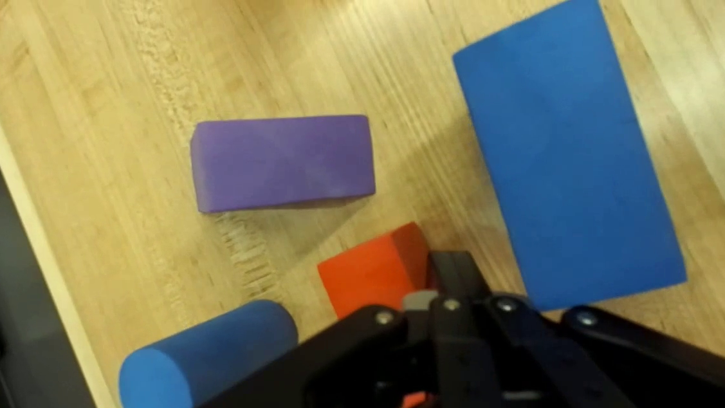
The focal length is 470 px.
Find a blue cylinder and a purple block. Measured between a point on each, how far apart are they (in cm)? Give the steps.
Blue cylinder: pixel (212, 366), depth ≈ 18.8 cm
Purple block: pixel (284, 165), depth ≈ 20.1 cm
Gap in the image plane ≈ 8.6 cm
Depth gap = 20.1 - 18.8 = 1.3 cm
Distance = sqrt(gap in the image plane^2 + depth gap^2) = sqrt(8.6^2 + 1.3^2) = 8.7 cm
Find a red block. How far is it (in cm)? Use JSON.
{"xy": [367, 266], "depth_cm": 18.5}
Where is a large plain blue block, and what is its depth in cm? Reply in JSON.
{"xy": [573, 161], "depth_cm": 12.3}
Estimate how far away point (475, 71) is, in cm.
13.0
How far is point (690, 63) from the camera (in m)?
0.169
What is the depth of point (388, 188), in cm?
21.8
